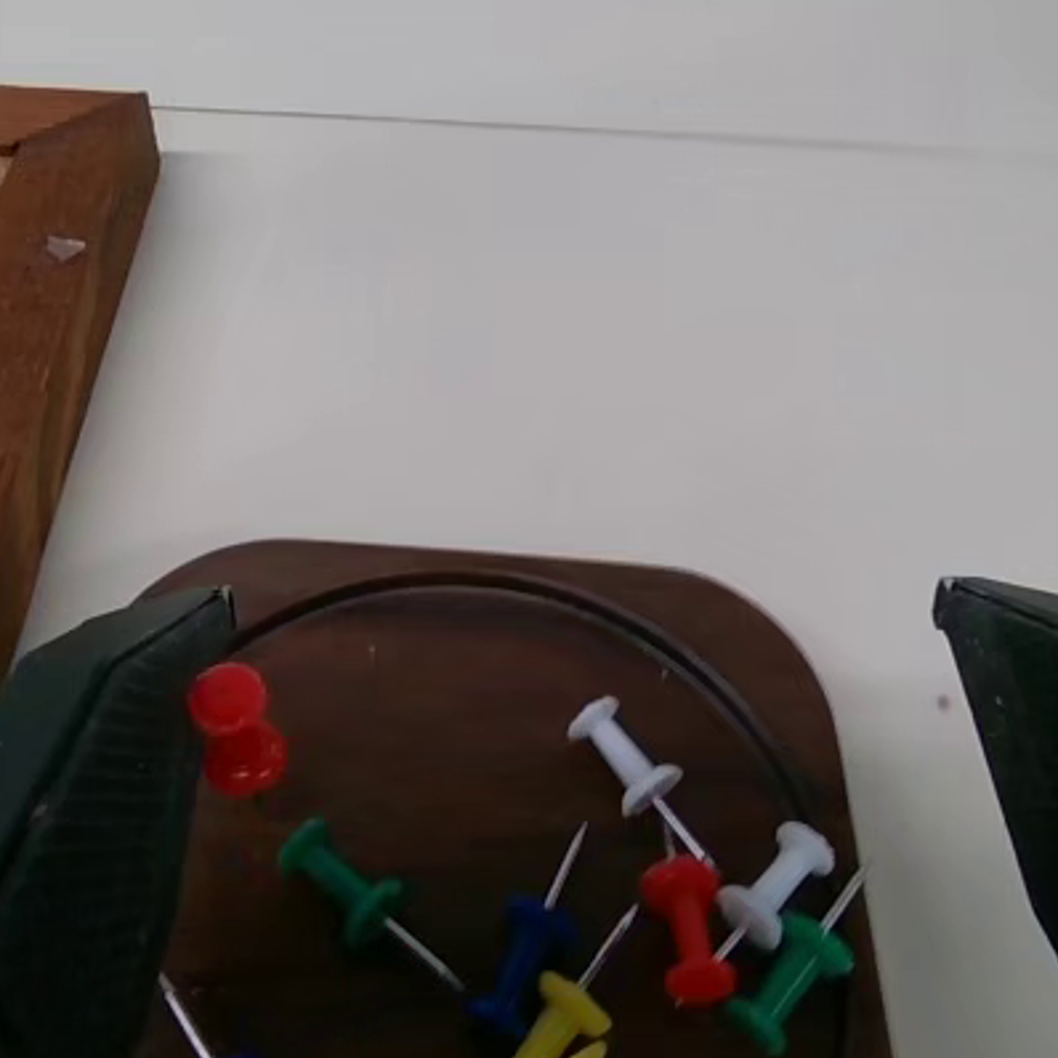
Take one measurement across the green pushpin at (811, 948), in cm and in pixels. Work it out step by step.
Real size ≈ 2.1 cm
Edges: (746, 1030), (860, 889)
Apparent size = sqrt((860 - 746)^2 + (1030 - 889)^2) = 181 px
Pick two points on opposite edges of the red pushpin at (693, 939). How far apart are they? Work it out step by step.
Real size ≈ 1.6 cm
Edges: (671, 857), (711, 1003)
Apparent size = sqrt((711 - 671)^2 + (1003 - 857)^2) = 151 px
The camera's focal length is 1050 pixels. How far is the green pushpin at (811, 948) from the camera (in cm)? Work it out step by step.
Distance = focal length * real size / apparent size = 1050 * 2.1 / 181 = 12.2 cm
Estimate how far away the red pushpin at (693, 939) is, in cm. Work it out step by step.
Distance = focal length * real size / apparent size = 1050 * 1.6 / 151 = 11.1 cm
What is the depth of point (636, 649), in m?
0.14
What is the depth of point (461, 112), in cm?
21.7
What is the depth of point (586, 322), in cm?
18.4
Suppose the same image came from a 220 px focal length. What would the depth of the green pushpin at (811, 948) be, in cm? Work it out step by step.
Distance = focal length * real size / apparent size = 220 * 2.1 / 181 = 2.6 cm
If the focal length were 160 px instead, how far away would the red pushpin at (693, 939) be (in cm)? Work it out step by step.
Distance = focal length * real size / apparent size = 160 * 1.6 / 151 = 1.7 cm
